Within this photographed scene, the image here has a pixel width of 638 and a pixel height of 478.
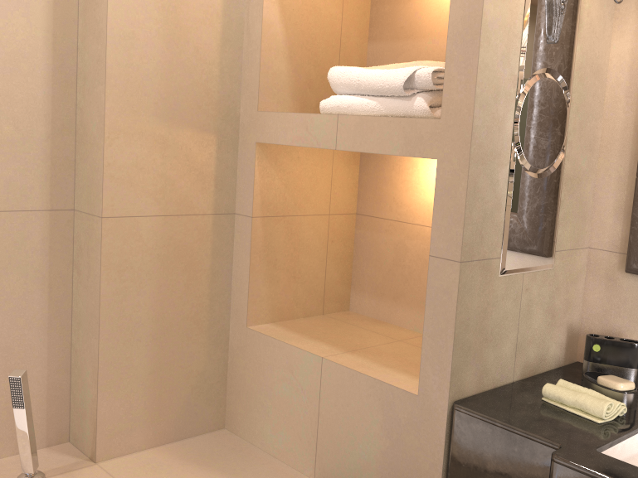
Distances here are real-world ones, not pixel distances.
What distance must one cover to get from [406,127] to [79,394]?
106cm

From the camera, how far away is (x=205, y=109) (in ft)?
6.13

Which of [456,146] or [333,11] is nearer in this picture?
[456,146]

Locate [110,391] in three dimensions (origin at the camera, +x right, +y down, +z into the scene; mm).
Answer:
(-503, 369, 1819)

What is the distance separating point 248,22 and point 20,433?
1.12 m

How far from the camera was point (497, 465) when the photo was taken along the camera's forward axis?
4.51 ft

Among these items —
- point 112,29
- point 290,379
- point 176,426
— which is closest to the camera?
point 112,29

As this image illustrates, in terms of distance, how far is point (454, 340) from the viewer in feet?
4.71

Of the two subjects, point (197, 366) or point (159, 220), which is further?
point (197, 366)

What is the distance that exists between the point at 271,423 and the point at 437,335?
0.63 m

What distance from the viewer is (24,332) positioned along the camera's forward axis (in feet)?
5.95

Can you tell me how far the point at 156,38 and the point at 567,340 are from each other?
1.21m

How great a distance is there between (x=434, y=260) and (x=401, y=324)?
0.62m

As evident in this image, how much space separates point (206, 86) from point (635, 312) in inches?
46.1

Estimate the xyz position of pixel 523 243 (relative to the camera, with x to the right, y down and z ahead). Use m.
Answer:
(0.44, 0.01, 1.54)

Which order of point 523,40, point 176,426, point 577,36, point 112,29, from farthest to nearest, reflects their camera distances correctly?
point 176,426, point 112,29, point 577,36, point 523,40

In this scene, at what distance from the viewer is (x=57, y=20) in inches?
68.9

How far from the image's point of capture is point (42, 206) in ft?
5.89

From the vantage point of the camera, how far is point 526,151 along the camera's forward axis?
4.91 ft

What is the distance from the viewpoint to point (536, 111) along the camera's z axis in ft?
4.92

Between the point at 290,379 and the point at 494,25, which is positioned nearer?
the point at 494,25

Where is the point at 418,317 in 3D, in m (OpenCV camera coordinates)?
(0.27, 0.22, 2.00)

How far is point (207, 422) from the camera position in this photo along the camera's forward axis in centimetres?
202
